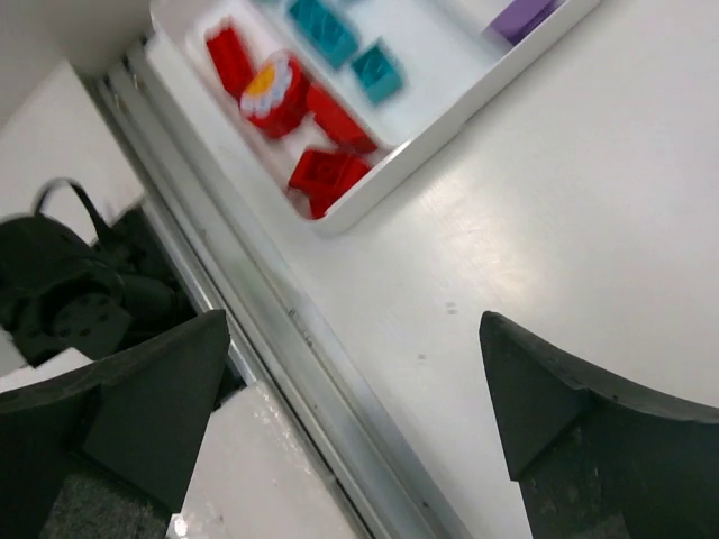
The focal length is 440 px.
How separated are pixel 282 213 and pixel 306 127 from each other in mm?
76

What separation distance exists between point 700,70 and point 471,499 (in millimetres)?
331

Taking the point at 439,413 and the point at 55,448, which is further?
the point at 439,413

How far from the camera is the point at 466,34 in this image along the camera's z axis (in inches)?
13.61

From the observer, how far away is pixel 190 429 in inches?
4.71

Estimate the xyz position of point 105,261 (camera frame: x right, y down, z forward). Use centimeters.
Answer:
(-18.1, -0.4, 30.0)

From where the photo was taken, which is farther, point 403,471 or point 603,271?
point 403,471

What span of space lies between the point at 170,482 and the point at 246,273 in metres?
0.291

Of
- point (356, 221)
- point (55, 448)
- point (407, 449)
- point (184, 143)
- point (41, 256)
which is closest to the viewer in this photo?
point (55, 448)

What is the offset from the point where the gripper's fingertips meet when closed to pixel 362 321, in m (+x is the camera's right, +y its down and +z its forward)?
(0.000, 0.024, 0.192)

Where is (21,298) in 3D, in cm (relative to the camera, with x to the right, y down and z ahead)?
(-19.7, 1.8, 24.7)

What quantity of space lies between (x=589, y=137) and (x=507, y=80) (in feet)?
0.237

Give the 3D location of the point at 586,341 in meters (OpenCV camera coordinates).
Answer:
(0.145, 0.050, 0.292)

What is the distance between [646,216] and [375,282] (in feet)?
0.634

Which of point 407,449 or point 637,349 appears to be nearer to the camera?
point 637,349

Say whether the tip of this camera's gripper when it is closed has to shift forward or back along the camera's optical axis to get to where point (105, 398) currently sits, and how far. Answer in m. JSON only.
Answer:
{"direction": "back", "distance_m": 0.067}

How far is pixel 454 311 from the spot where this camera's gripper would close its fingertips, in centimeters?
18.6

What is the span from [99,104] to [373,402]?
42.7 cm

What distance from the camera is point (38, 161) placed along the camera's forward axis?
0.471 meters

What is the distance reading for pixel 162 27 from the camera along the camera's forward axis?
0.401 m

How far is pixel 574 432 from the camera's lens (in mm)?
80

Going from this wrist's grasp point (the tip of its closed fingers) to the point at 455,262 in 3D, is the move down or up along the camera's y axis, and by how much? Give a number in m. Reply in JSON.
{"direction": "up", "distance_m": 0.022}

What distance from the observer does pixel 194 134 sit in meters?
0.430

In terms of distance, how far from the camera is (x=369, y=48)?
1.127 ft

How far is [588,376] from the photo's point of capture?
89mm

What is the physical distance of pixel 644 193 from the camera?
29.5 centimetres

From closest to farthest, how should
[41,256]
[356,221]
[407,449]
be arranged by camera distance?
[41,256] < [407,449] < [356,221]
